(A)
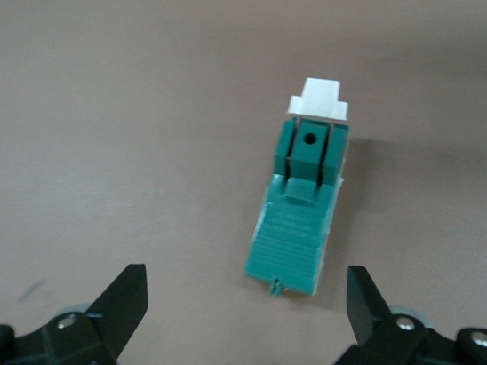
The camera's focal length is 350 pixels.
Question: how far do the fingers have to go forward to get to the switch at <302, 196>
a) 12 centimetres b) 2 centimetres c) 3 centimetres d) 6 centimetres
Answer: d)

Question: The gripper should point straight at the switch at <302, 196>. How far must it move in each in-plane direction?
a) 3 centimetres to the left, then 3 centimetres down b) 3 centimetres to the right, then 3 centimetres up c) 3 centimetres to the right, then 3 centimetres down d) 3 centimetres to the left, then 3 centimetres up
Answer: b)

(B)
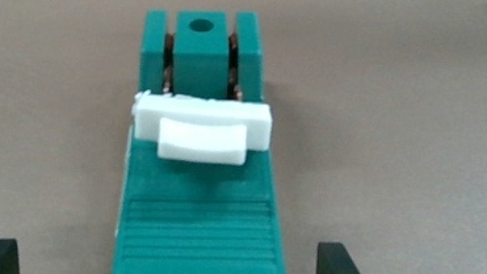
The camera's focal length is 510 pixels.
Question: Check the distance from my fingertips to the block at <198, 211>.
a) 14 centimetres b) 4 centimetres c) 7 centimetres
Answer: b)

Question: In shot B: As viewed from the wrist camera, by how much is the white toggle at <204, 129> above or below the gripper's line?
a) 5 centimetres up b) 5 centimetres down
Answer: a)

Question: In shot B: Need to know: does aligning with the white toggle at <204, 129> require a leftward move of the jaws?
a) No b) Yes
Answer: a)

